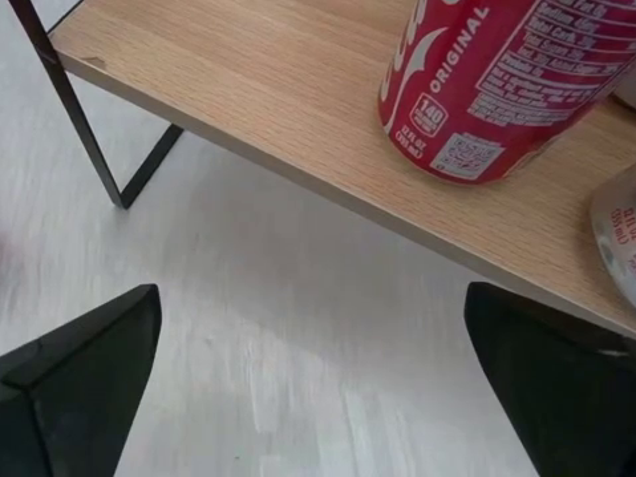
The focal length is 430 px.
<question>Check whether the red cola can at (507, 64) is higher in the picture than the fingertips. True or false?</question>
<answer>true</answer>
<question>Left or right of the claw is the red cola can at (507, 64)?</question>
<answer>right</answer>
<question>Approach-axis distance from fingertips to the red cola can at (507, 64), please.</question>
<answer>2.9 cm</answer>
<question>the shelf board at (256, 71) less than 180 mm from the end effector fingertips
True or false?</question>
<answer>true</answer>
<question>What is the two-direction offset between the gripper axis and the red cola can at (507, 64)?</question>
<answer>right 5.3 cm and up 5.9 cm</answer>
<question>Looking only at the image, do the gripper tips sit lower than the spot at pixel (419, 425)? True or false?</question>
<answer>false</answer>
